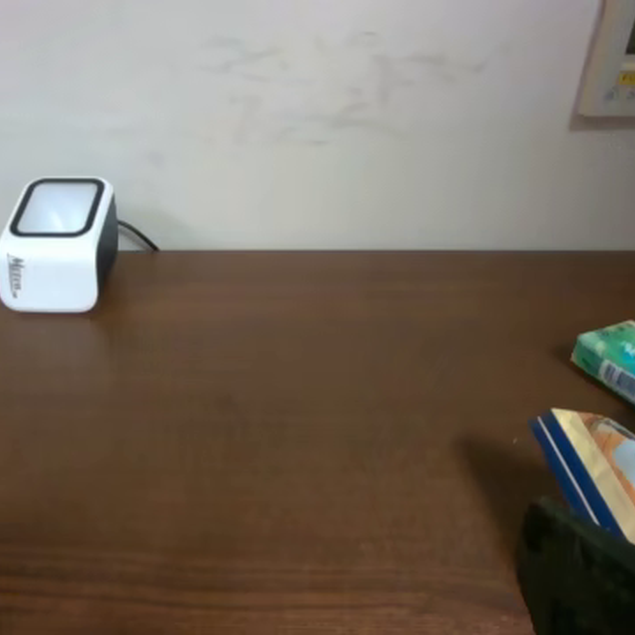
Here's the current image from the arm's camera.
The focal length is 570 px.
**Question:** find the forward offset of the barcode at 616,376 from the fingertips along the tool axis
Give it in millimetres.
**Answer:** 268

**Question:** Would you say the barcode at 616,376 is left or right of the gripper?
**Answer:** right

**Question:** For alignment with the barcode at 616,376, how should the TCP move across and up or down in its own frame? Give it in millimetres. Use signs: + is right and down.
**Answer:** [257, 129]

